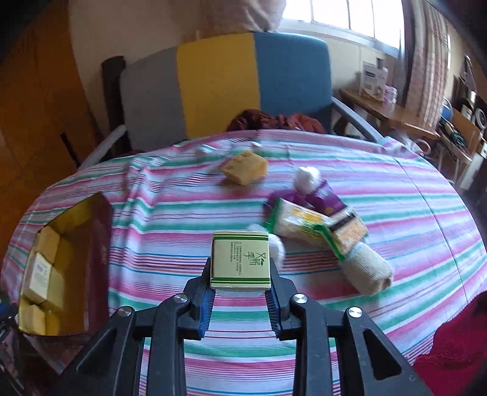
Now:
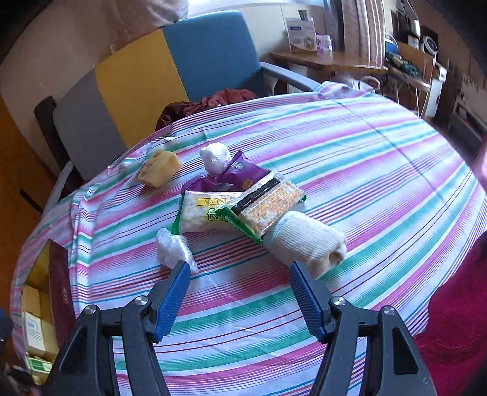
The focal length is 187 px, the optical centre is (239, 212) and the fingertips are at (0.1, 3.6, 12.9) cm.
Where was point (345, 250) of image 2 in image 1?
[392, 279]
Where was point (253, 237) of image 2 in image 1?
[338, 254]
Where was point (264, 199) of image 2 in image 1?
[347, 227]
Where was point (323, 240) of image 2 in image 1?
[383, 268]
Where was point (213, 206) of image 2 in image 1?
[307, 220]
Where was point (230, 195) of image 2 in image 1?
[319, 215]
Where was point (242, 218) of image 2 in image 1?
[334, 237]
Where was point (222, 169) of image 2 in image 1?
[311, 191]
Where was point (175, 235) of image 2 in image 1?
[272, 234]
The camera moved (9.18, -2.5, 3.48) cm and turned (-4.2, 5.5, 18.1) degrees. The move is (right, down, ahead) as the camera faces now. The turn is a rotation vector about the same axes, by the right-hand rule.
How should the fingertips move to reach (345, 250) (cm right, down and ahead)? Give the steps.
Match in image 1: (392, 279)
Lens distortion: significant, but it mostly cancels in the depth
With the camera's turn undone = (392, 279) rotated by (4.2, -5.5, -18.1) degrees = (372, 217)
Shift in y = 217 - 250 = -33 px
Pixels from centre = 217 - 212 = 5 px
Depth = (focal length · move down - pixels from centre · move ahead) / shift = (187 · (-2.5) - 5 · 3.48) / (-33) = (-467.5 - 17.4) / (-33) = -484.9 / (-33) = 14.7 cm
Right of the camera ≈ 9.5 cm
Down from the camera ≈ 3.4 cm
Offset = (right, down, depth) - fingertips = (9.5, 3.4, 14.7) - (0.1, 3.6, 12.9) = (9.4, -0.2, 1.8) cm
Between the fingers? no
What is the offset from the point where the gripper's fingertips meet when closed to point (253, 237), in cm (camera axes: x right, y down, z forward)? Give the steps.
Match in image 1: (338, 254)
Lens distortion: too large to triangulate
Depth by eye ≈ 17.1 cm
Right of the camera = (x - centre x) · depth / focal length = (253 - 239) · 17.1 / 187 = 1.3 cm
Down from the camera = (y - centre y) · depth / focal length = (237 - 212) · 17.1 / 187 = 2.3 cm
Offset = (right, down, depth) - fingertips = (1.3, 2.3, 17.1) - (0.1, 3.6, 12.9) = (1.2, -1.3, 4.2) cm
Between the fingers? no
